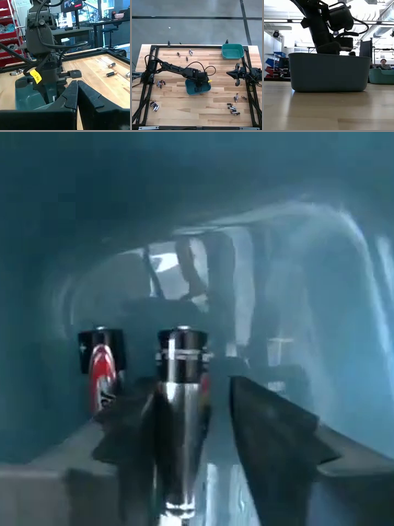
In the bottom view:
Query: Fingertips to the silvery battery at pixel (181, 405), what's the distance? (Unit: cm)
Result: Around 1.9 cm, I'd say.
